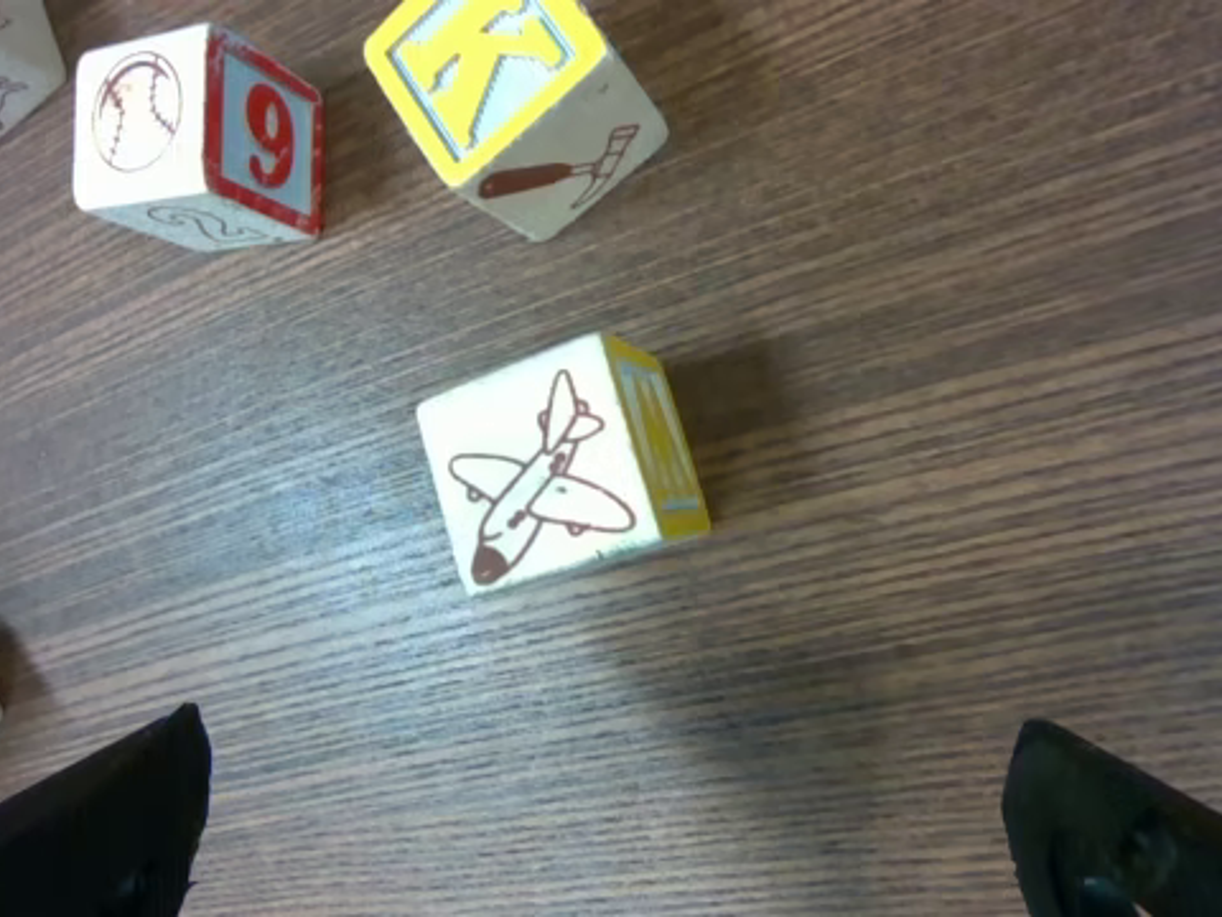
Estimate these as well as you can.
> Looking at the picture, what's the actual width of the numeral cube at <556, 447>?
approximately 39 millimetres
